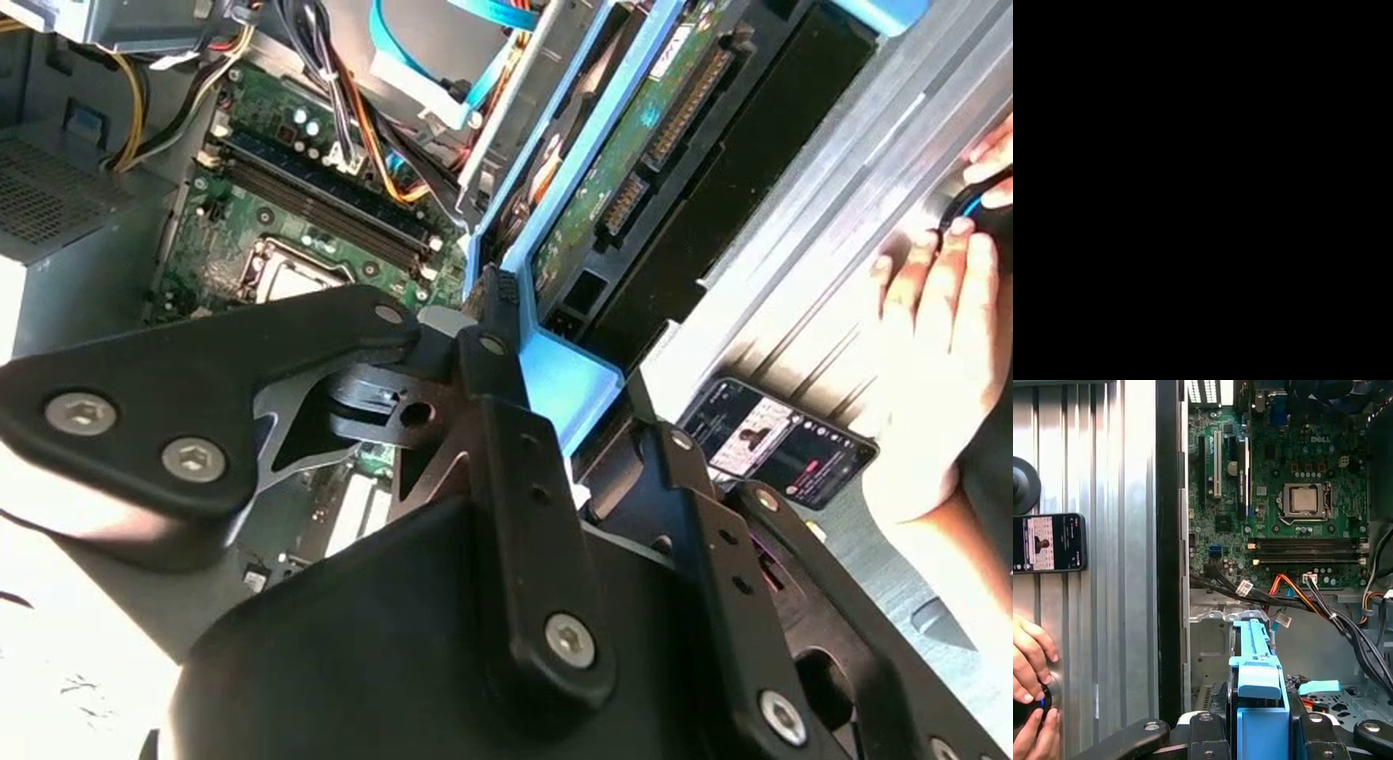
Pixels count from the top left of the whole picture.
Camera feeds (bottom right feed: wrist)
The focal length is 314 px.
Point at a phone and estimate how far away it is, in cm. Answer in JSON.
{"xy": [1033, 543], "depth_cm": 42.2}
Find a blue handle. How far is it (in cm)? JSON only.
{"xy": [1255, 684], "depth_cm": 12.4}
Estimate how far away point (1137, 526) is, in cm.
43.4
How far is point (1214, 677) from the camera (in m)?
0.436
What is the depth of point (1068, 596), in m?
0.440
